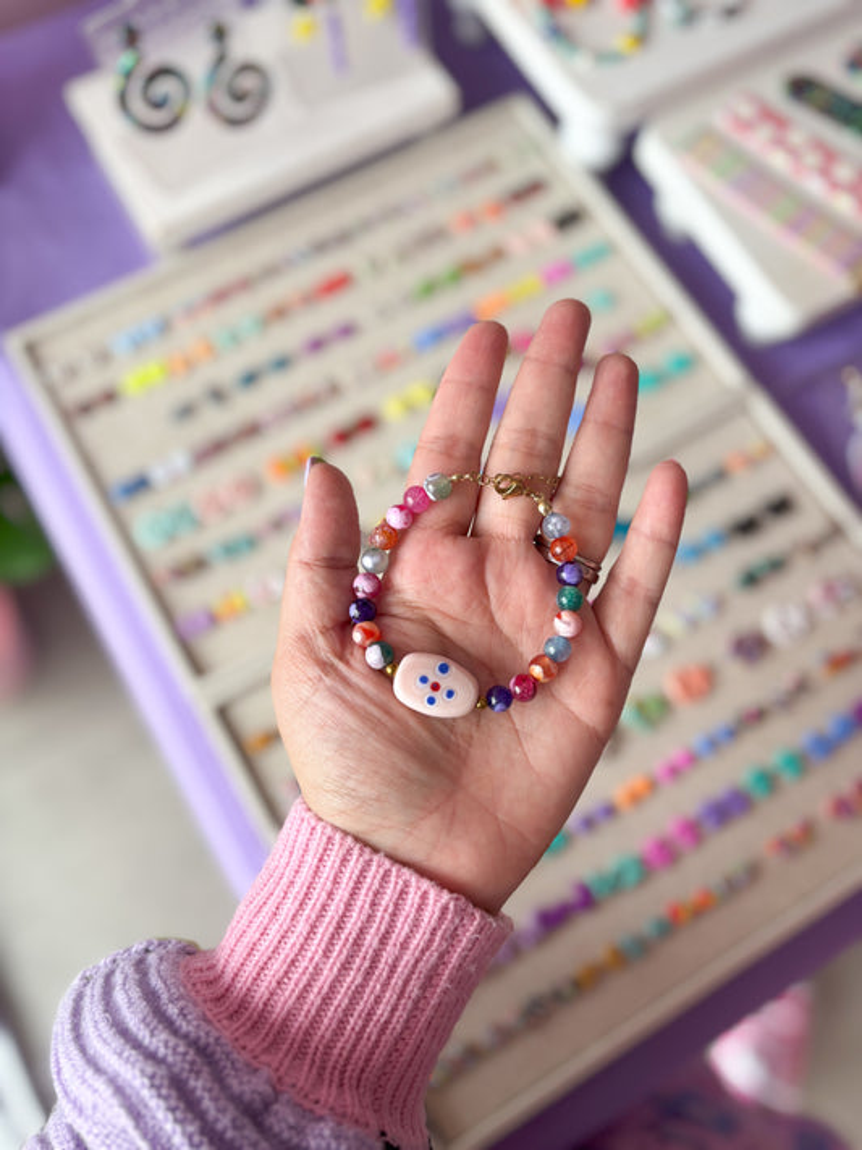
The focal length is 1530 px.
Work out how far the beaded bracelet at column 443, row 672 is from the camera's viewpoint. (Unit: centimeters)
42.3 cm
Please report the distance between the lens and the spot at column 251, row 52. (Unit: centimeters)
55.7 cm
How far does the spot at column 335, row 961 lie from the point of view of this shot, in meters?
0.401 m
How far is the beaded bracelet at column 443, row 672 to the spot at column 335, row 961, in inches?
3.3 in
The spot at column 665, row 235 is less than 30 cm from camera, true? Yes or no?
no
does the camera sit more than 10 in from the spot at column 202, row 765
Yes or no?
yes
